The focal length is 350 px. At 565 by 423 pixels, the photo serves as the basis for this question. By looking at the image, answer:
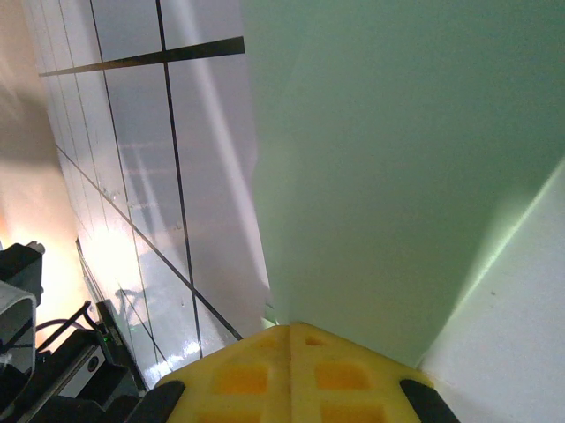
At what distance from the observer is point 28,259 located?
92 mm

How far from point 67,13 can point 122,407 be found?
0.858 ft

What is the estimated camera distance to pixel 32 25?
42.1cm

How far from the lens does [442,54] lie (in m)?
0.049

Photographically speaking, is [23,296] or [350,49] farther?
[23,296]

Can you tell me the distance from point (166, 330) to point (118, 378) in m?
0.077

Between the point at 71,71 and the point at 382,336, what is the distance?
0.326 m

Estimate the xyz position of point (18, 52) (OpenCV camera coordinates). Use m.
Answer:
(-0.406, -0.251, 0.531)

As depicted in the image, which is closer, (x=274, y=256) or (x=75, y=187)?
(x=274, y=256)

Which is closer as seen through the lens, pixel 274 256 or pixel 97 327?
pixel 274 256

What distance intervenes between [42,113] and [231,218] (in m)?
0.616

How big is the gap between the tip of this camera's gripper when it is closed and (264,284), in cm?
2.1

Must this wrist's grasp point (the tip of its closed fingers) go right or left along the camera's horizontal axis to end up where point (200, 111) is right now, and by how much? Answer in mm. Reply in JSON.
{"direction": "left", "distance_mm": 29}

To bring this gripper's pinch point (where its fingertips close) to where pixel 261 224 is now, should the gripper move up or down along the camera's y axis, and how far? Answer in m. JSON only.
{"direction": "up", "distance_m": 0.032}

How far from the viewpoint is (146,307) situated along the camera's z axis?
26.5 cm

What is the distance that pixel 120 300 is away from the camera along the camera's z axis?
370mm

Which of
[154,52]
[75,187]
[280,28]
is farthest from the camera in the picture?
[75,187]

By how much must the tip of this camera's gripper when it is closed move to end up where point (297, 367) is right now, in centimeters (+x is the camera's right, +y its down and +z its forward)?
(0.1, -0.5, -2.6)

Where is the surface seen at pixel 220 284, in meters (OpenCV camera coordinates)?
(-0.024, 0.027, 0.136)

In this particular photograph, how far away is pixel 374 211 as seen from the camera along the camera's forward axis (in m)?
0.065

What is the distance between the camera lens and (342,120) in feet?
0.217

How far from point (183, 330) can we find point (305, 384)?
151 mm

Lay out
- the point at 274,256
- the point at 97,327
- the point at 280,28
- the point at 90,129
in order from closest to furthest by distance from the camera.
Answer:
the point at 280,28 → the point at 274,256 → the point at 90,129 → the point at 97,327

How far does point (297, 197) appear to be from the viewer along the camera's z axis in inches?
3.24

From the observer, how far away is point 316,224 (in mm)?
79

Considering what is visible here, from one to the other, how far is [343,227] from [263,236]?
3.2cm

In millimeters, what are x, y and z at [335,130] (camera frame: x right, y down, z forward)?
(10, -17, 68)
